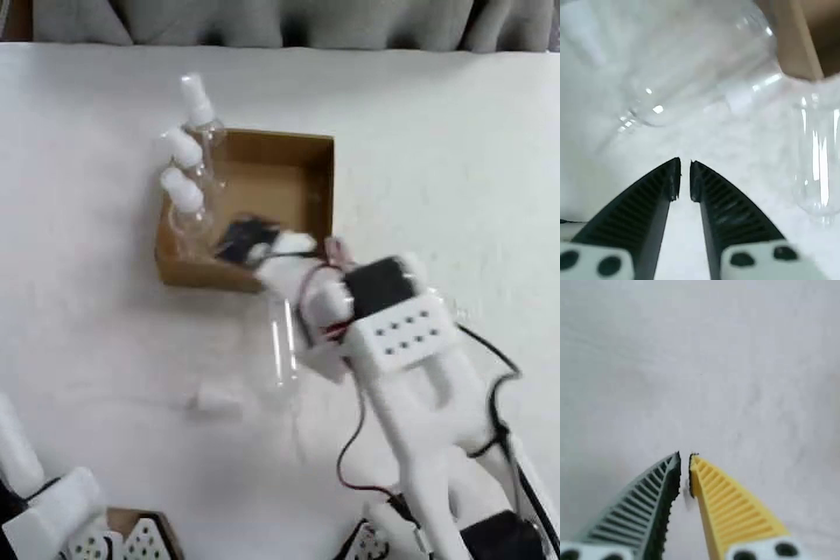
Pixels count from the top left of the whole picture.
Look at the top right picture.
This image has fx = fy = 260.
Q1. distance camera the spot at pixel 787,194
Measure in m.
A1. 0.224 meters.

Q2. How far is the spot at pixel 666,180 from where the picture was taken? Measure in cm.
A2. 11.7 centimeters.

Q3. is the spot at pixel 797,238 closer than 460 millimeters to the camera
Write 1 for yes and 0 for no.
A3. 1

